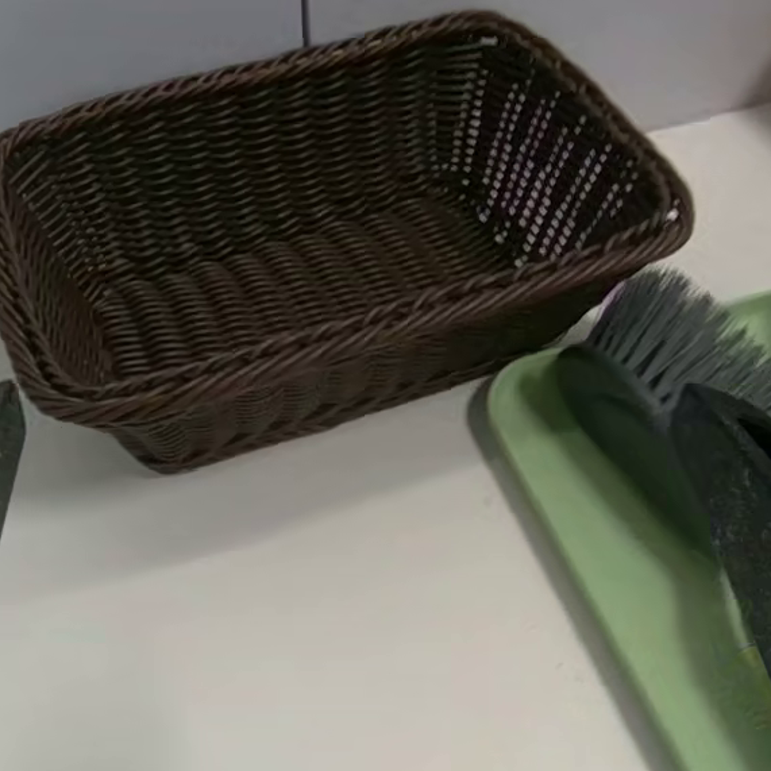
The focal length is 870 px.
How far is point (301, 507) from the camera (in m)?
0.410
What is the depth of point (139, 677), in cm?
36.5
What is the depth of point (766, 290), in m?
0.471
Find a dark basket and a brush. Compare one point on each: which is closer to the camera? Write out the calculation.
Dark basket: pixel (316, 226), depth: about 51.5 cm
Brush: pixel (665, 340), depth: about 38.5 cm
Compare the depths: 38.5 < 51.5
Closer: brush
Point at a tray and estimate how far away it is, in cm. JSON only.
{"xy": [659, 601], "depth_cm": 36.3}
